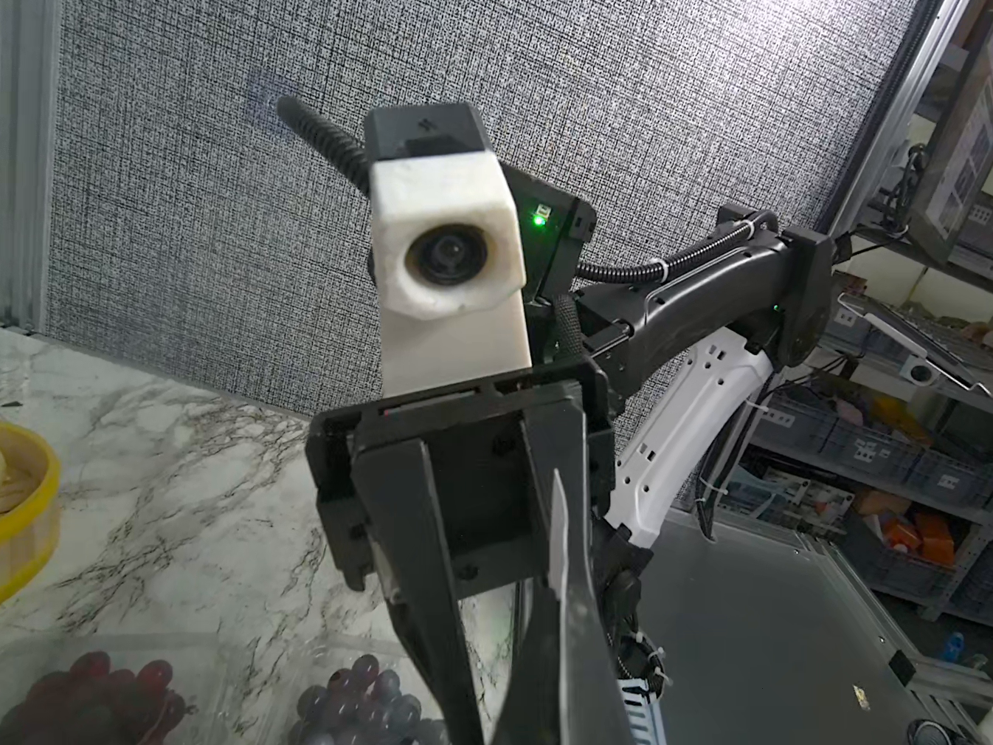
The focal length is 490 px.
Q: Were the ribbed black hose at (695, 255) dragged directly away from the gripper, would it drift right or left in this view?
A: Right.
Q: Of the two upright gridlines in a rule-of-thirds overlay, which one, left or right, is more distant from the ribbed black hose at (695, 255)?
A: Left.
